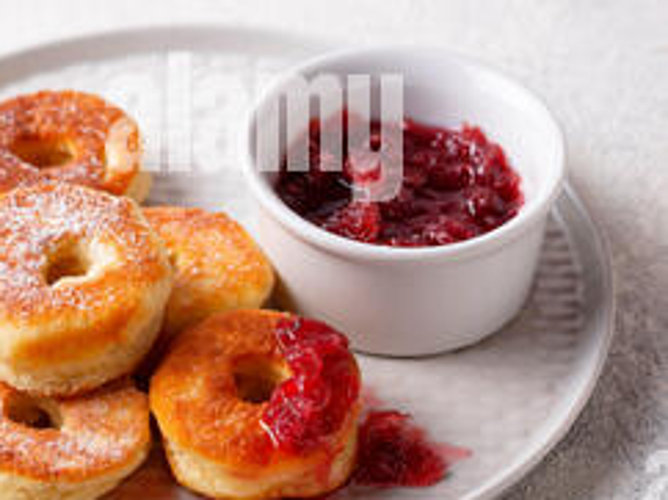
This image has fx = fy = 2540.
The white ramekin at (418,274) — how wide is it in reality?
Maybe 0.090 meters.
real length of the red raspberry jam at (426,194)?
I make the red raspberry jam at (426,194) about 0.069 meters.
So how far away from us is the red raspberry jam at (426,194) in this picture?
I'd estimate 0.724 meters.
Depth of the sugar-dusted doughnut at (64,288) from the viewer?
Close to 0.670 meters.
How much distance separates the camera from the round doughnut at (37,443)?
Maybe 0.659 meters.
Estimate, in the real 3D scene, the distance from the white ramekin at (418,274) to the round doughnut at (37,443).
roughly 0.116 meters
